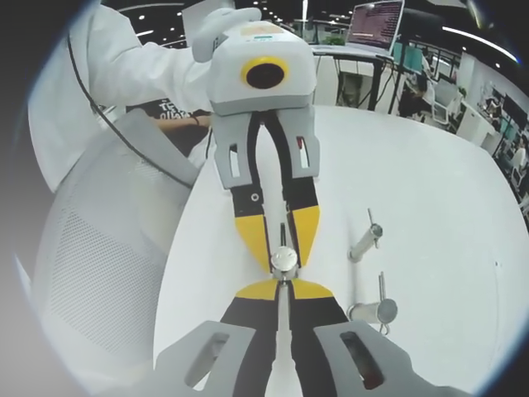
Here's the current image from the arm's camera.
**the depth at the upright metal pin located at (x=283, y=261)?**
4.7 in

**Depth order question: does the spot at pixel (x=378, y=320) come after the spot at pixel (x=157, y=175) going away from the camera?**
no

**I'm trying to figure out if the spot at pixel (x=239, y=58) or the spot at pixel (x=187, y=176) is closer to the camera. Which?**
the spot at pixel (x=239, y=58)

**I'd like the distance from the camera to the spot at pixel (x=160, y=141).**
8.6 in

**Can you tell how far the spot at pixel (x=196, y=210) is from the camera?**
9.3 in

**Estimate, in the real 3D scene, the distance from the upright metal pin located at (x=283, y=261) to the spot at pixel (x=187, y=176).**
9.0 in

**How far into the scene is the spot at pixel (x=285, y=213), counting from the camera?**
8.7 in

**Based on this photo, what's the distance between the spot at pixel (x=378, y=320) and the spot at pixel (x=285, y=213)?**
6.4 in

